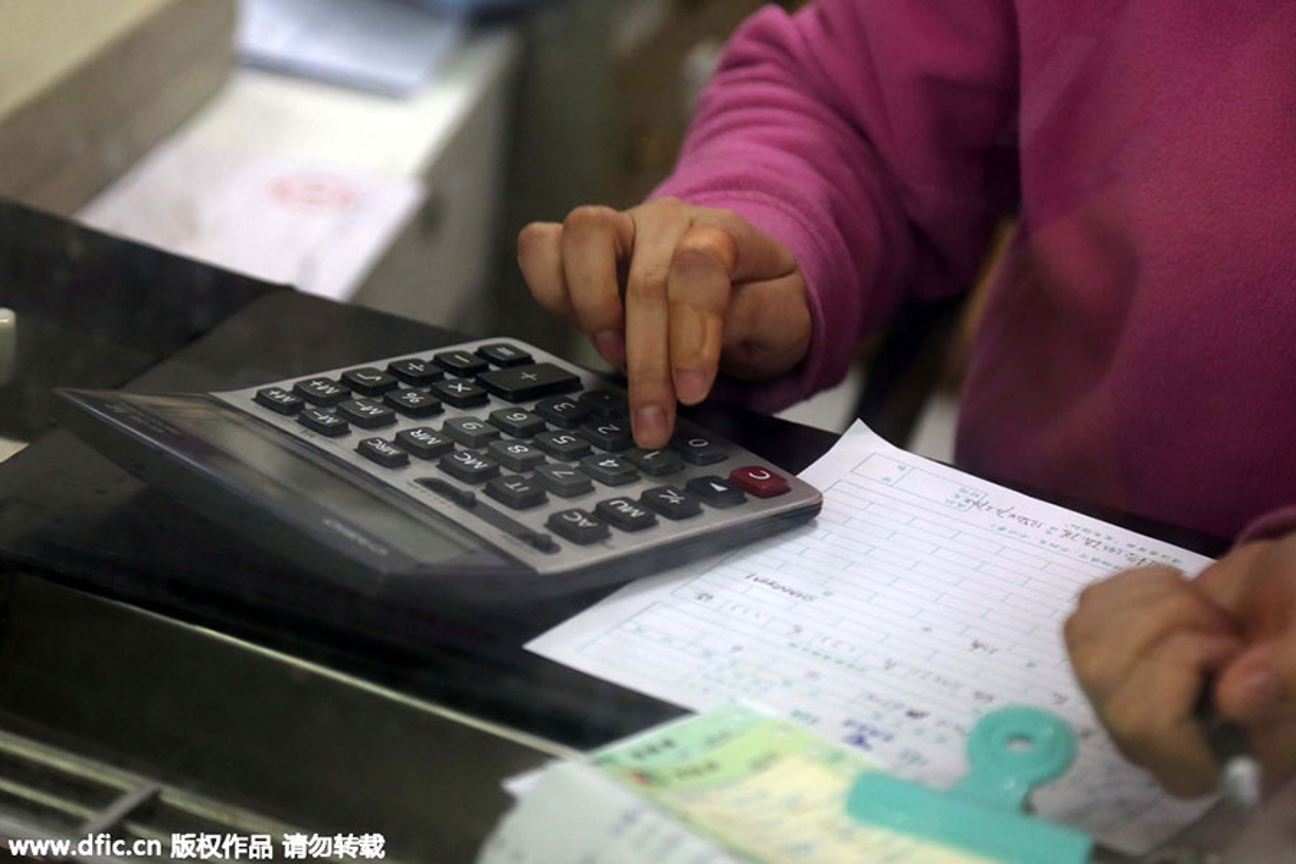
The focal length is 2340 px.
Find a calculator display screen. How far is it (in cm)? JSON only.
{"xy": [306, 480], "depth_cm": 61.9}
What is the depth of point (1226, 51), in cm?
76.3
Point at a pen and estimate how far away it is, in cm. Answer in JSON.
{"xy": [1234, 761], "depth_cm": 52.5}
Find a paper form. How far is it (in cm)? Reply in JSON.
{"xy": [892, 625], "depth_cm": 61.6}
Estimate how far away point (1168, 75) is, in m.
0.779
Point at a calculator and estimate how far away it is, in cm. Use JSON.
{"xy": [447, 471], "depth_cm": 63.5}
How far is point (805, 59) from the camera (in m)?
0.892
